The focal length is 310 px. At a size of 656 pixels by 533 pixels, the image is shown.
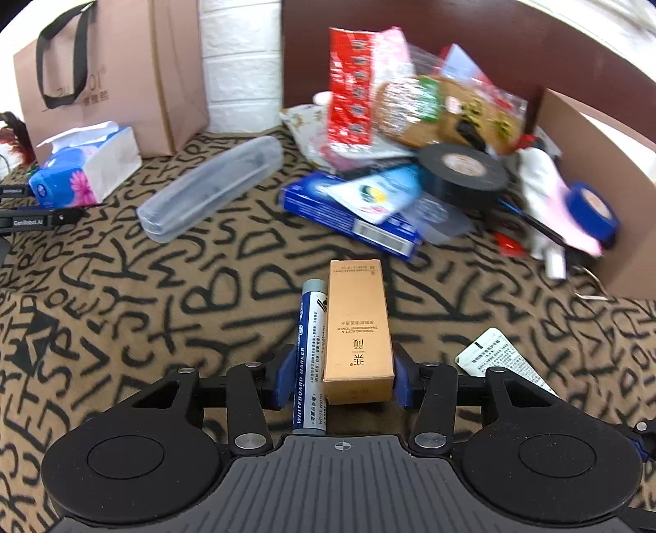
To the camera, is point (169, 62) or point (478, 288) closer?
point (478, 288)

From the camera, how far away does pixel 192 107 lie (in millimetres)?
349

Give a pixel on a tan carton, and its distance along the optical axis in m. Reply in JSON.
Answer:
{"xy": [357, 328], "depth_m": 0.136}

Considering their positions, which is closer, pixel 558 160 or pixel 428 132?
pixel 428 132

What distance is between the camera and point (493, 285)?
0.689 ft

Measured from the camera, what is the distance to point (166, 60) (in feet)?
0.833

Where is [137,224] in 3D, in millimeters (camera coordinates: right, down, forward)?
(-193, -51, 242)

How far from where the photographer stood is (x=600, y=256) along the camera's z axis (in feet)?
0.716

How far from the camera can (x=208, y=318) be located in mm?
185

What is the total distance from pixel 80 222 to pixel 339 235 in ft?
0.955

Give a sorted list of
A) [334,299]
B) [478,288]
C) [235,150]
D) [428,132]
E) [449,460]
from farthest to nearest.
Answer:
[235,150] > [428,132] > [478,288] > [334,299] > [449,460]

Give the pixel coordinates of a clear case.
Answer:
(213, 189)

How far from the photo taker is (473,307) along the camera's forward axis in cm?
19.6

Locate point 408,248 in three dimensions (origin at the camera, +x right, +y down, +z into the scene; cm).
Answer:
(4.8, -2.1, 21.0)

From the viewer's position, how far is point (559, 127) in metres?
0.277

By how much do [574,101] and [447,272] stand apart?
0.369 m

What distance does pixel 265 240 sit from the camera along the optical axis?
0.233m

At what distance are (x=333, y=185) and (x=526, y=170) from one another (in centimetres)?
19.0

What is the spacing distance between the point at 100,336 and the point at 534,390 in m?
0.245

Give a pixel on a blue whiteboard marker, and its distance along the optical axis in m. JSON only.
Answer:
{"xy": [310, 361], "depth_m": 0.134}
